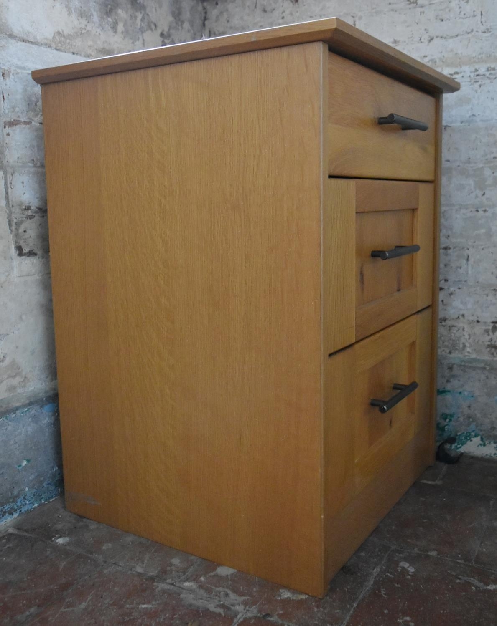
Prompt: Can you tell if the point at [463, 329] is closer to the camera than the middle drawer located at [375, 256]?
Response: No

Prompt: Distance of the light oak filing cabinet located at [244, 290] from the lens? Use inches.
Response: 53.5 inches or so.

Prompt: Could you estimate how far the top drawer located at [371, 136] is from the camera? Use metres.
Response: 1.407 metres from the camera.

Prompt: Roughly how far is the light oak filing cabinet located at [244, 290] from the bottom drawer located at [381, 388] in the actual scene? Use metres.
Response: The distance is about 0.298 metres.

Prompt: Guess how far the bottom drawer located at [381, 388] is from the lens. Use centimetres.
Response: 151.6 centimetres from the camera.

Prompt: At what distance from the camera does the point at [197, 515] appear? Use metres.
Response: Maybe 1.454 metres.

